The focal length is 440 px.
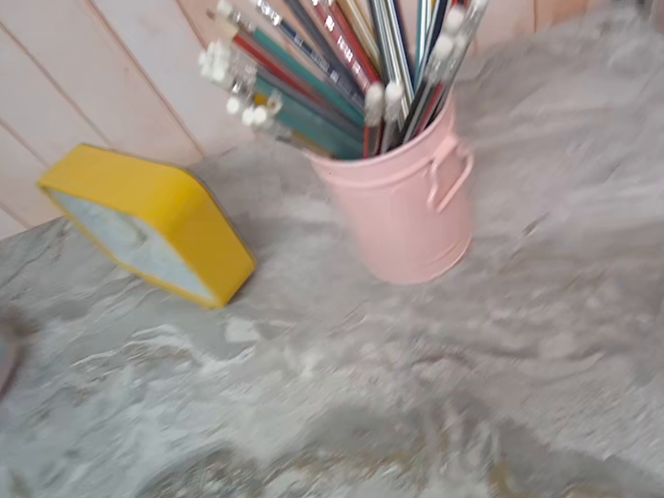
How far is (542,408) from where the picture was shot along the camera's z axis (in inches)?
9.42

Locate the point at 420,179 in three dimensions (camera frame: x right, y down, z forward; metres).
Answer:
(0.051, -0.036, 0.247)

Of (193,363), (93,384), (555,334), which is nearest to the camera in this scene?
(555,334)

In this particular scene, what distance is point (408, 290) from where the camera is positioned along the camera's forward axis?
1.067ft

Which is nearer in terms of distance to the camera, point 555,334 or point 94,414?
point 555,334

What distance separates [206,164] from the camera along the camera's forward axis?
0.532 meters

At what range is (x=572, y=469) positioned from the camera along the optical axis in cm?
21.4

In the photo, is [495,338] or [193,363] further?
[193,363]

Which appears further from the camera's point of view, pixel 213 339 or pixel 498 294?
pixel 213 339

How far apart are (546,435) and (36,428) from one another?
0.399 metres

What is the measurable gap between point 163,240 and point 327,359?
133mm

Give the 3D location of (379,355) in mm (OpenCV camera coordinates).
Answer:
(34, 71, 307)

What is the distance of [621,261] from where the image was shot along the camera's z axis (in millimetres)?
269

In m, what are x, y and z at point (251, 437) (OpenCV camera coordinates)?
(-0.054, 0.124, 0.314)

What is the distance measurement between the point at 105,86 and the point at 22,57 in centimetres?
6.0

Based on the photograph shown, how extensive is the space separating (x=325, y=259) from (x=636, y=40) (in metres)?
0.347

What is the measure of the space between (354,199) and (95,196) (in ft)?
0.644

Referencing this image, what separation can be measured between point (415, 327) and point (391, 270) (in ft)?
0.139

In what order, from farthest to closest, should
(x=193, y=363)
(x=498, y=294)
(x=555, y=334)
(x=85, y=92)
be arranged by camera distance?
1. (x=85, y=92)
2. (x=193, y=363)
3. (x=498, y=294)
4. (x=555, y=334)

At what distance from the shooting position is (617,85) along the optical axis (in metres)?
0.359

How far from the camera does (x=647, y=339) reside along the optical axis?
233mm

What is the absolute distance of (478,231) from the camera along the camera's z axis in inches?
12.99

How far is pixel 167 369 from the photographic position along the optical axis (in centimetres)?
38.0
